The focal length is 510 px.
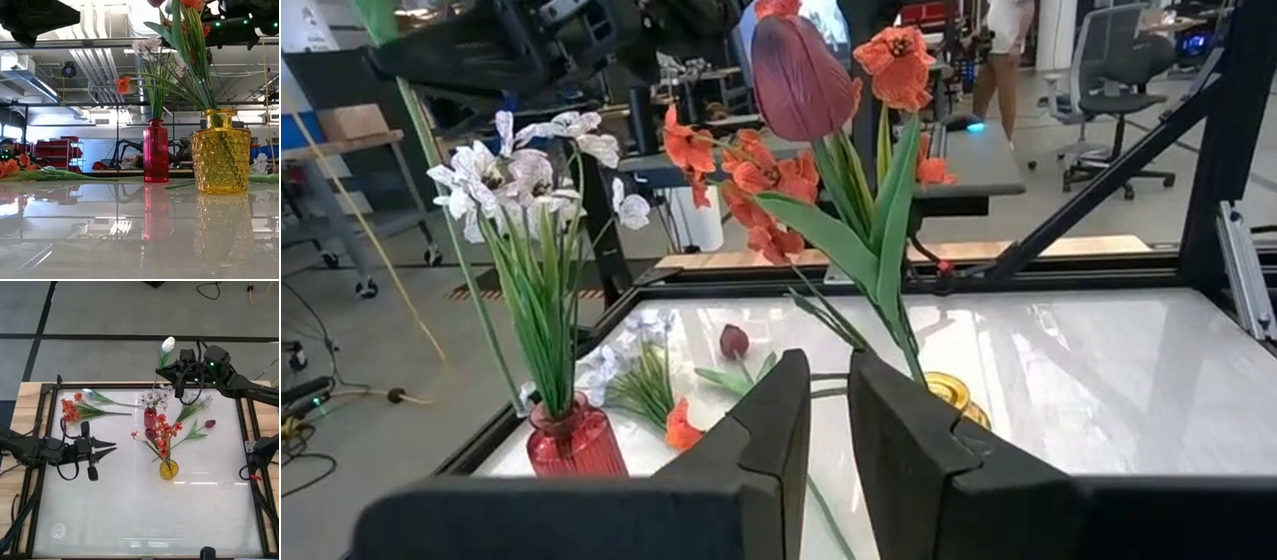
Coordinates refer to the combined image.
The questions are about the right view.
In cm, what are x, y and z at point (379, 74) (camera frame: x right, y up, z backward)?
(-19.9, 10.4, -24.5)

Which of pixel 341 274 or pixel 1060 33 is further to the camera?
pixel 1060 33

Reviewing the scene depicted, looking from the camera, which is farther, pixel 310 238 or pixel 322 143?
pixel 310 238

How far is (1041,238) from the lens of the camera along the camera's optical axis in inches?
23.97

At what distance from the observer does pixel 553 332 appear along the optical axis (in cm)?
27.7

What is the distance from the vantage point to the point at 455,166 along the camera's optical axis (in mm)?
201

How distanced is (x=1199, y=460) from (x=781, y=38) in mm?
428

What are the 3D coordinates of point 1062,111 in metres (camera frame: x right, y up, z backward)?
(2.029, 1.260, -3.625)

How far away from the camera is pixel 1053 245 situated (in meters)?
0.72

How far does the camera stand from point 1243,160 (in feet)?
1.70

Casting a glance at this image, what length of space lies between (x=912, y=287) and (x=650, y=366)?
1.131 ft

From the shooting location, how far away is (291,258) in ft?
12.80

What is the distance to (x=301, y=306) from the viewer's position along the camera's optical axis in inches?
121.54

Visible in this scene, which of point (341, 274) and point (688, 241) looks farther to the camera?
point (341, 274)

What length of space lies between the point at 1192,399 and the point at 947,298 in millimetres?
268

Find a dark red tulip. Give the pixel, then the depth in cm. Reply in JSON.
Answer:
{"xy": [803, 70], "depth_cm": 17.2}

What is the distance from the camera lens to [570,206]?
27.4cm

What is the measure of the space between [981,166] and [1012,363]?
562 millimetres

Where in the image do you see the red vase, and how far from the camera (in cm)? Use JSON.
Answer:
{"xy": [577, 444], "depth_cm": 30.2}
